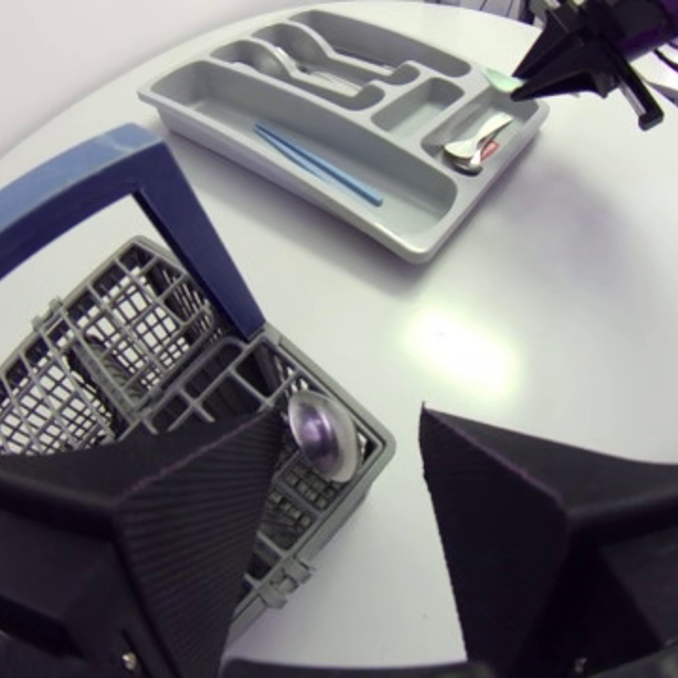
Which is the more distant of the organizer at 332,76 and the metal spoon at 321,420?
organizer

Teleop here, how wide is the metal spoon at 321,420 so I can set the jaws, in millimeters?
14

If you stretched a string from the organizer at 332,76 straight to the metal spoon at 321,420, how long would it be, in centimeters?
48

